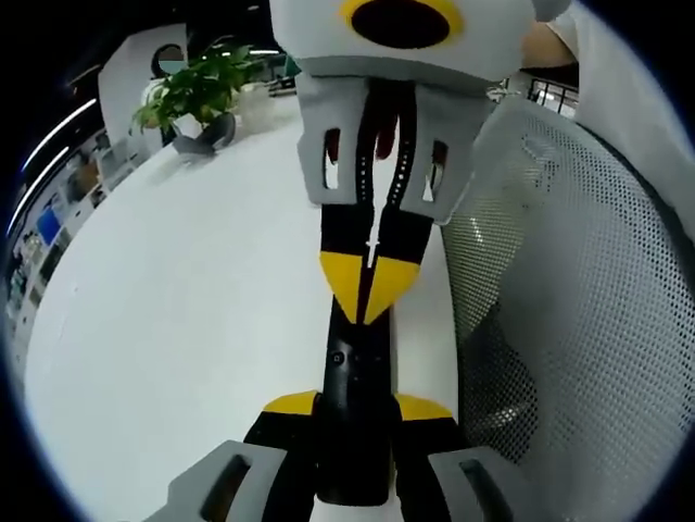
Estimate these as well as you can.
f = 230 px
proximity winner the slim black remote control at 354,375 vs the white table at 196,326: The slim black remote control.
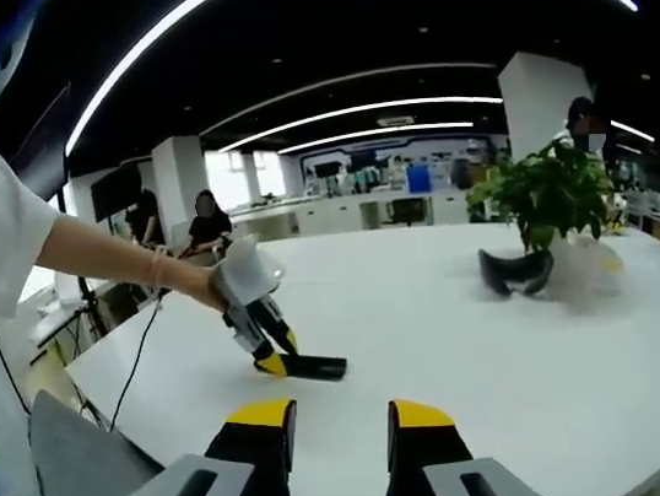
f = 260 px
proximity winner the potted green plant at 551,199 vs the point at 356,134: The potted green plant at 551,199.
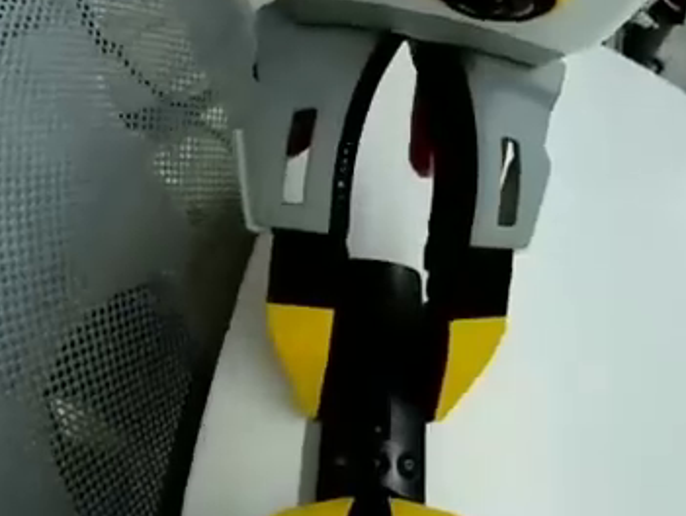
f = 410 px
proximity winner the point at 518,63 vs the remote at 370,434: The point at 518,63.
